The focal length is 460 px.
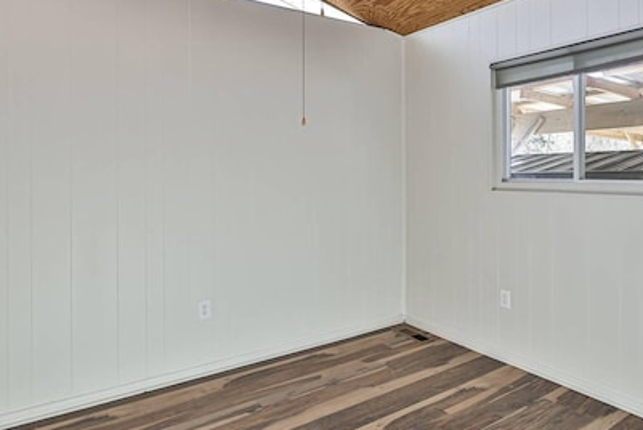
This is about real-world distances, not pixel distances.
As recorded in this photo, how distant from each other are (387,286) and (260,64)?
78.6 inches

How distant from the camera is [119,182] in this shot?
9.02 feet

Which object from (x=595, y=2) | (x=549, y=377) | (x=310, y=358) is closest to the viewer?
(x=595, y=2)

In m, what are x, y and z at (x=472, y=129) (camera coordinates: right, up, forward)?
(1.09, 0.62, 3.18)

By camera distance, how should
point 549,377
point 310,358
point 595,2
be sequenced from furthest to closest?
point 310,358, point 549,377, point 595,2

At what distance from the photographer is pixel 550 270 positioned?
8.97 feet

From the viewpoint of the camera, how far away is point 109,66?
8.77 feet

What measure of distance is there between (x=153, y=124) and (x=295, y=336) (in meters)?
1.73

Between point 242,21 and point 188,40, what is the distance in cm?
40

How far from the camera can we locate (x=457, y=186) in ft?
10.9

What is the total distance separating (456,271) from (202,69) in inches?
88.8

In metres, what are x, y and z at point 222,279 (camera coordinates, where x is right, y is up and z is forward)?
(-0.62, -0.41, 3.10)

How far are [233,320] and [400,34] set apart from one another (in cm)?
255

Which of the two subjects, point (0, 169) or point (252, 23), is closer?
point (0, 169)

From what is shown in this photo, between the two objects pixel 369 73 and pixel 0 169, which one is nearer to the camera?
pixel 0 169

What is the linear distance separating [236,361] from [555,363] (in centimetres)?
203

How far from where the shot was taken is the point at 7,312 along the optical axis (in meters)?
2.56

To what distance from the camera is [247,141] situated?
310cm

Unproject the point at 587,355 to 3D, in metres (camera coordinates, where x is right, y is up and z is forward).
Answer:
(1.55, -0.81, 2.58)

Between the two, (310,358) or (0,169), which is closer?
(0,169)

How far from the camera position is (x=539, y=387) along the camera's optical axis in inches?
106

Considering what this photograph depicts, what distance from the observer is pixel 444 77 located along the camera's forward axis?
337cm

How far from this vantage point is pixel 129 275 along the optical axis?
9.28 ft
